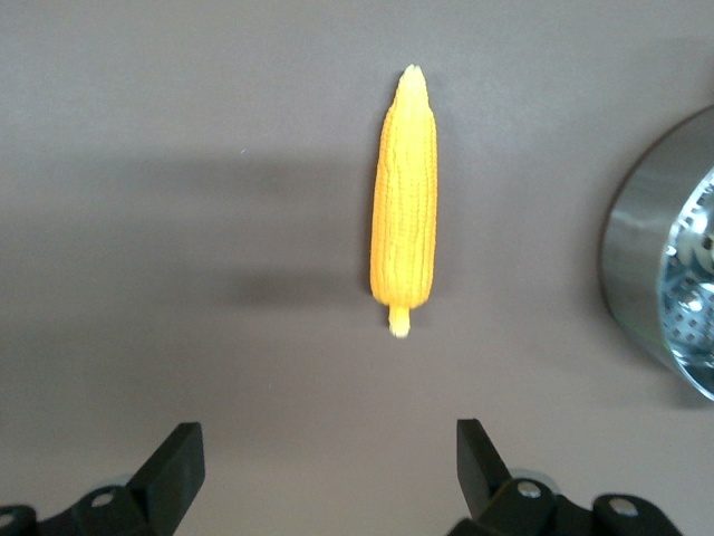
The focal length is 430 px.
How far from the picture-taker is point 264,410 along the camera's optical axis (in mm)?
406

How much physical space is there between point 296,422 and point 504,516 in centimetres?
34.3

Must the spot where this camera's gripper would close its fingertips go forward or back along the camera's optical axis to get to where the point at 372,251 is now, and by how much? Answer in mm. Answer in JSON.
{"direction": "forward", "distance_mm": 172}

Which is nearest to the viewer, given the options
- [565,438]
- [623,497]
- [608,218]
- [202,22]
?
[623,497]

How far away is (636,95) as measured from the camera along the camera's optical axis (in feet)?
1.07

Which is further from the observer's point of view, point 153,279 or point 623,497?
point 153,279

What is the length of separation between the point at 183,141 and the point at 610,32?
33.1 cm

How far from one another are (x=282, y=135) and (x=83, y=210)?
178 mm

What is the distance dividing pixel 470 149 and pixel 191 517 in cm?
45.1

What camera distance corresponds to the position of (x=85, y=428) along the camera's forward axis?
41.3 cm

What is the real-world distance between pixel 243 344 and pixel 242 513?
193 millimetres

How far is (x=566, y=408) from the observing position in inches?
15.91

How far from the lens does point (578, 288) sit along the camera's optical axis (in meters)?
0.37

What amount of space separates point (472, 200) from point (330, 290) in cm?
14.0

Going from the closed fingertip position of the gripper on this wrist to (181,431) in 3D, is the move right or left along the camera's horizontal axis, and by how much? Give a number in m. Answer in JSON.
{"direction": "left", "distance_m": 0.047}

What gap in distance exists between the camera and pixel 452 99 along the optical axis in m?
0.33

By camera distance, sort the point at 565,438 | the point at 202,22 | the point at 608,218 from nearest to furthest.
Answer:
the point at 202,22 < the point at 608,218 < the point at 565,438

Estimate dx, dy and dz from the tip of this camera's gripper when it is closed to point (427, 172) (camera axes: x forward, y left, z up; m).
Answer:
(0.145, -0.060, 0.129)

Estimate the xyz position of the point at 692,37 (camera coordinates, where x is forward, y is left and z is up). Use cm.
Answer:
(31.3, -24.3, 17.0)

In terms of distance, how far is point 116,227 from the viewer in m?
0.36

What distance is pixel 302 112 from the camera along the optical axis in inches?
13.01

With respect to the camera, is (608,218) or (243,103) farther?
(608,218)

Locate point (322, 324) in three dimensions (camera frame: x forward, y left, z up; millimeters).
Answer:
(381, 32, -48)

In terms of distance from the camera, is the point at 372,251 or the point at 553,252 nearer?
the point at 372,251

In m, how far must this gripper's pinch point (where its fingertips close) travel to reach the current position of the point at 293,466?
0.30

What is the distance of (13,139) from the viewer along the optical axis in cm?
33.7

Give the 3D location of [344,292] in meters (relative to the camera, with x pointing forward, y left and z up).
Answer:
(0.372, 0.013, -0.019)
